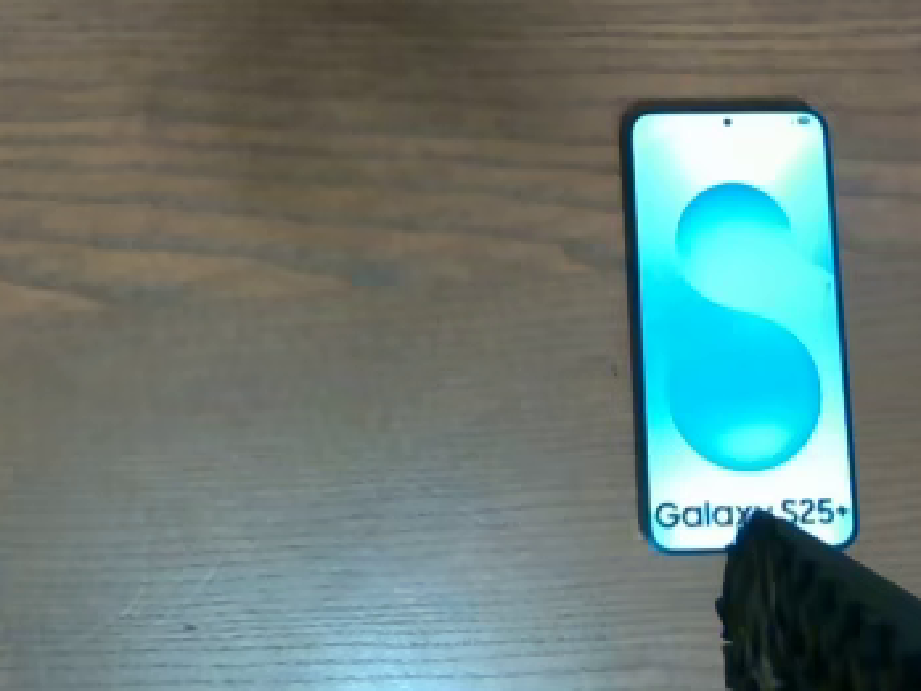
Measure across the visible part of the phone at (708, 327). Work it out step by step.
Physical size: about 7.5 cm
Edge pixels: (633, 333), (841, 318)
Size in pixels = sqrt((841 - 633)^2 + (333 - 318)^2) = 209 px
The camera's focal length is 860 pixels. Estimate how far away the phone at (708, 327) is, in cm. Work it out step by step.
Depth = focal length * physical size / size in pixels = 860 * 7.5 / 209 = 30.9 cm
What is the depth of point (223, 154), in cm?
31.3
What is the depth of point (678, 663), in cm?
29.7
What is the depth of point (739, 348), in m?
0.30
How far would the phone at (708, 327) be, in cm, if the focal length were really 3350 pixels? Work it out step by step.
Depth = focal length * physical size / size in pixels = 3350 * 7.5 / 209 = 120.2 cm
